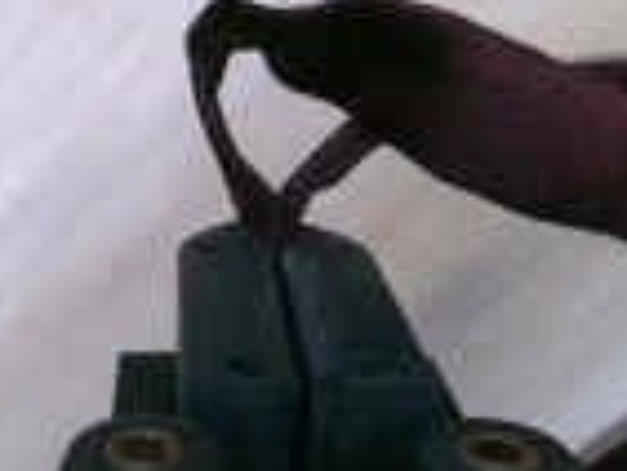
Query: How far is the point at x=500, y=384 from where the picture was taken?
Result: 14.8 centimetres
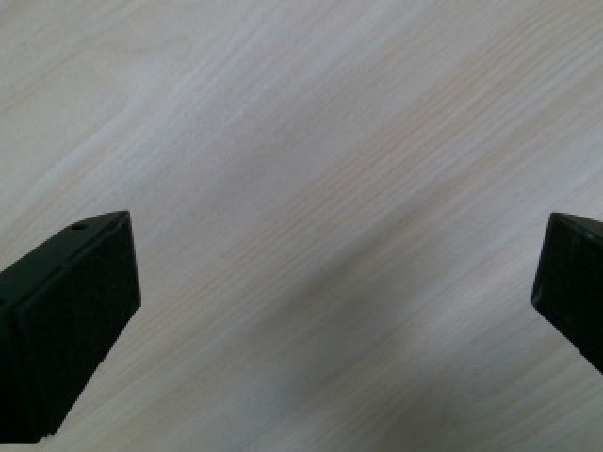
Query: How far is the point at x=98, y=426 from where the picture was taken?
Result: 15.5 centimetres
